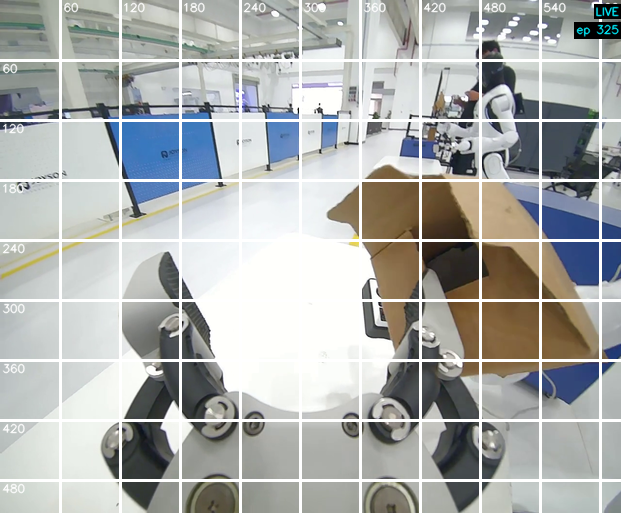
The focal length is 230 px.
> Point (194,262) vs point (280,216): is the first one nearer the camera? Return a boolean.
True
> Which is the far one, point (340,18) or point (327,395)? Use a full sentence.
Ranking point (340,18) and point (327,395) by depth, the farther comes out as point (340,18).
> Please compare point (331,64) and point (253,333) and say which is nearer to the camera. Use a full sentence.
When point (331,64) and point (253,333) are compared by distance to the camera, the closer is point (253,333).
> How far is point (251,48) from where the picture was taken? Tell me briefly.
The distance between the lens and point (251,48) is 6.01m.
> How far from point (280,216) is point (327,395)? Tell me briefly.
Point (327,395) and point (280,216) are 2.49m apart.
